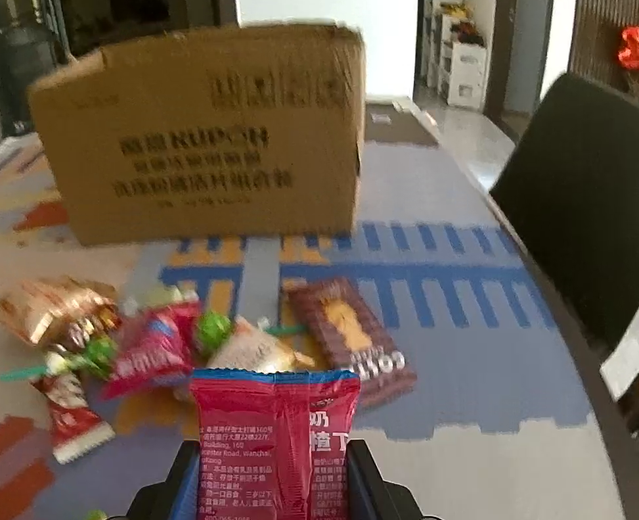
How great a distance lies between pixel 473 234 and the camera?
327 mm

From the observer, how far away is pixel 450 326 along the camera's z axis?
24.3 cm

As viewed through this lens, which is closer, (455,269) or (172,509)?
(172,509)

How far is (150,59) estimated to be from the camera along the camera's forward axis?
0.214 m

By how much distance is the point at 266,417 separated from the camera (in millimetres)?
107

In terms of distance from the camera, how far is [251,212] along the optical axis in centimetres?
29.5

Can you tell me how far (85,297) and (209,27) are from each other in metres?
1.456

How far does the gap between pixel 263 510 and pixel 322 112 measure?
22.2 centimetres

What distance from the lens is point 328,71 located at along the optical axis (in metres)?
0.227

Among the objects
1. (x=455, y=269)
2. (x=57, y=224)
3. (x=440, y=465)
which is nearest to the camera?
(x=440, y=465)

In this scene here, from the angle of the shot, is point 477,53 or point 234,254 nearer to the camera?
point 234,254

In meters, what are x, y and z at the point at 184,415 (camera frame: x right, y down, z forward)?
(-0.069, 0.079, 0.188)

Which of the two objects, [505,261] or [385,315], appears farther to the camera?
[505,261]

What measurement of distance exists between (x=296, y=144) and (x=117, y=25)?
3.735 meters

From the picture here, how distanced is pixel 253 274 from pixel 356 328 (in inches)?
3.48

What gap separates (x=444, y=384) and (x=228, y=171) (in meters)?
0.193

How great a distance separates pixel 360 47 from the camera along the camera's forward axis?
220mm

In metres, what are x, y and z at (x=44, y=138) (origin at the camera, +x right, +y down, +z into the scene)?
(-0.191, -0.099, 0.236)

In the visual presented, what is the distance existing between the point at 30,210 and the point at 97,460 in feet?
1.127

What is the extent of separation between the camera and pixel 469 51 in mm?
2960

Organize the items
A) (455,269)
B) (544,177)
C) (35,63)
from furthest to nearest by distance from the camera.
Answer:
1. (35,63)
2. (544,177)
3. (455,269)

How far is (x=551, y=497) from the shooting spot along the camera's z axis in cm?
15.3

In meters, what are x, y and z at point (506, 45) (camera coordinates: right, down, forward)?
(1.586, -1.868, 2.814)
